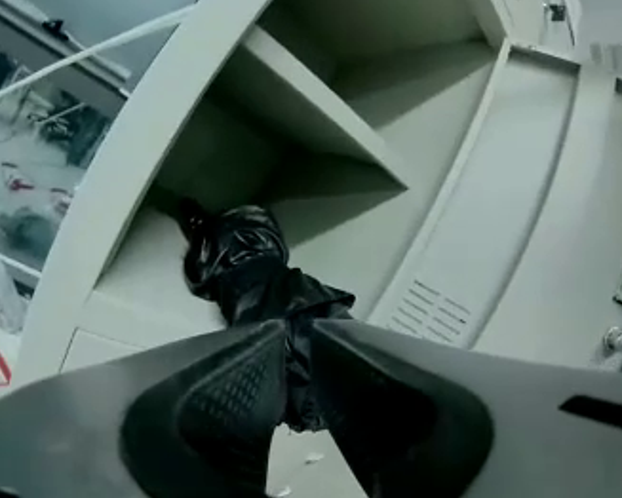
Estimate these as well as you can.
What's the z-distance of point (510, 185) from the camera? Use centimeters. Around 26.1 centimeters
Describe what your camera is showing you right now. My gripper's two dark-padded jaws are at a crumpled, shiny black item in front of a pale cabinet with open compartments.
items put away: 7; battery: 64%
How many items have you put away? I have put away 7 items.
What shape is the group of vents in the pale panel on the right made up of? The vents are short, narrow slots arranged in rows.
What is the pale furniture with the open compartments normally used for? It is normally used for storing things.
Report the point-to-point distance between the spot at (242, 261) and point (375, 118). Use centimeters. Around 31.8 centimeters
